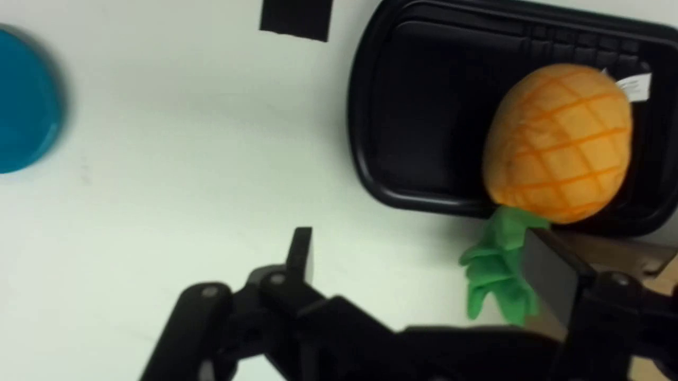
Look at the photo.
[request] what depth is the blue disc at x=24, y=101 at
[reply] About 26.2 cm.
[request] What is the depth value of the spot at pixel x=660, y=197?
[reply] Roughly 27.8 cm.
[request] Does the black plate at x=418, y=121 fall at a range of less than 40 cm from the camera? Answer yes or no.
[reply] yes
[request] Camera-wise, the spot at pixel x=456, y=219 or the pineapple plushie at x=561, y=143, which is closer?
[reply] The pineapple plushie at x=561, y=143 is closer.
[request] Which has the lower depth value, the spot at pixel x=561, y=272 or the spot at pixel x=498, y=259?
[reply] It looks like the spot at pixel x=561, y=272 is nearer.
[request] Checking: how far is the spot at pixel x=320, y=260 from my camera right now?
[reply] That's 29.4 cm.
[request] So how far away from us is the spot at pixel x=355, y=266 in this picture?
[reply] It's roughly 29.6 cm from the lens.
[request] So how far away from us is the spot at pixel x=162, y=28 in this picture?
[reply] It's about 27.5 cm away.
